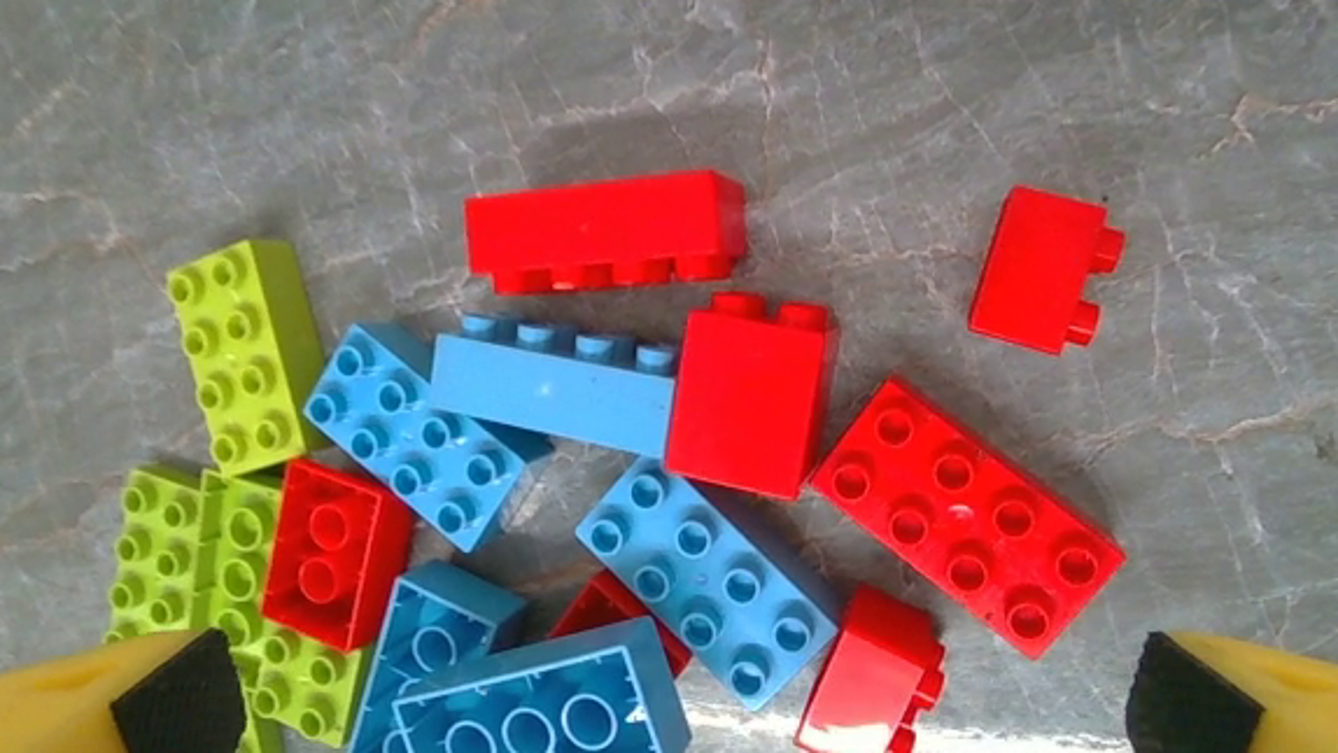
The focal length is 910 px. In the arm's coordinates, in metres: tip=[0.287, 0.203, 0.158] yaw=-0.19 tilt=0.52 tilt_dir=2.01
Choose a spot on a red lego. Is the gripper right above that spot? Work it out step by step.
Red lego: at (919, 483)
Where the gripper would land: (853, 463)
Gap right in the picture ≈ 0.015 m
Gap up in the picture ≈ -0.004 m
Picture right, in the arm's axes = (cos(yaw), sin(yaw)) = (cos(-0.19), sin(-0.19)) = (0.982, -0.189)
Picture up, in the arm's axes = (-sin(yaw), cos(yaw)) = (0.189, 0.982)
Move = gap right * picture right + gap up * picture up = 0.015 * (0.982, -0.189) + (-0.004) * (0.189, 0.982) = (0.014, -0.007) m
Goal = tip + move = (0.287, 0.203) + (0.014, -0.007) = (0.301, 0.196) m
Distance to move = sqrt(0.014^2 + (-0.007)^2) = 0.016 m
Lined up (within 0.02 m)? 0.016 < 0.02, so yes
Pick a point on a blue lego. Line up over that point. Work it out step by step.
Blue lego: at (740, 595)
Where the gripper would land: (853, 463)
Gap right in the picture ≈ -0.027 m
Gap up in the picture ≈ -0.034 m
Picture right, in the arm's axes = (cos(yaw), sin(yaw)) = (cos(-0.19), sin(-0.19)) = (0.982, -0.189)
Picture up, in the arm's axes = (-sin(yaw), cos(yaw)) = (0.189, 0.982)
Move = gap right * picture right + gap up * picture up = -0.027 * (0.982, -0.189) + (-0.034) * (0.189, 0.982) = (-0.033, -0.028) m
Goal = tip + move = (0.287, 0.203) + (-0.033, -0.028) = (0.254, 0.175) m
Distance to move = sqrt((-0.033)^2 + (-0.028)^2) = 0.043 m
Already lined up (within 0.02 m)? 0.043 >= 0.02, so no
